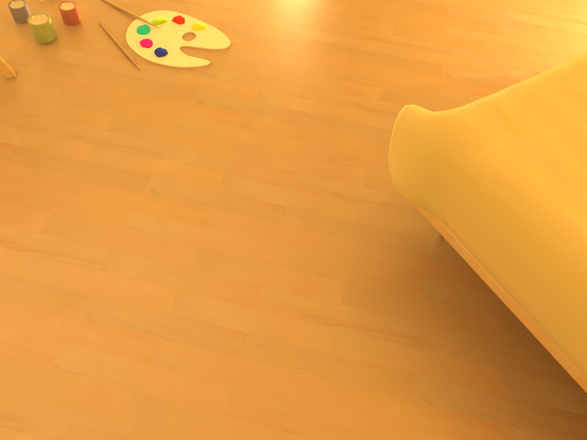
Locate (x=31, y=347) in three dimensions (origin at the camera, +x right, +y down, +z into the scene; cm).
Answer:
(-59, 29, 114)

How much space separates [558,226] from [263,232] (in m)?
0.72

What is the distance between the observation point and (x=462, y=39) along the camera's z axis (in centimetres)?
195

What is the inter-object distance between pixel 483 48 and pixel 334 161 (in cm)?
86

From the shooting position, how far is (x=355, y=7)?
2027 mm

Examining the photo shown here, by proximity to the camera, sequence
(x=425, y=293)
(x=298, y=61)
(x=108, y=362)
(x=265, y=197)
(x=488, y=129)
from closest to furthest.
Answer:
(x=488, y=129)
(x=108, y=362)
(x=425, y=293)
(x=265, y=197)
(x=298, y=61)

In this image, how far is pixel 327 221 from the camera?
1.41 metres

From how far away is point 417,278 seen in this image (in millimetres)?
1320

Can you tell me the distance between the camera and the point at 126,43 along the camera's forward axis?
1796 millimetres

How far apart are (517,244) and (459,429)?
0.45 meters

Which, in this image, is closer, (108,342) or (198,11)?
(108,342)

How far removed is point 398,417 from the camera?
111cm

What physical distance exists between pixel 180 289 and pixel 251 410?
34 cm

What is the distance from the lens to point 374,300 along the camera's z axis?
127 cm

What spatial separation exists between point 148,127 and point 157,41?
0.43m

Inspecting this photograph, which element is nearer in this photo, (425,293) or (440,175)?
(440,175)

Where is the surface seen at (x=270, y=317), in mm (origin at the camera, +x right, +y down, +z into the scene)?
(-55, 235, 1229)

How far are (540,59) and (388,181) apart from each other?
91cm

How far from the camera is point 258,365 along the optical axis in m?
1.16

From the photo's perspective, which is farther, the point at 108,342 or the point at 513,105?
the point at 108,342

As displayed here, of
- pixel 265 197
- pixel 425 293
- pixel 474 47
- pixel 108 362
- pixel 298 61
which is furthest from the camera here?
pixel 474 47

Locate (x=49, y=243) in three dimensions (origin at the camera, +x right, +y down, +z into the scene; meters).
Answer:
(-0.63, 0.06, 1.30)

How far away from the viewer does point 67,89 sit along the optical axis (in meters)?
1.64
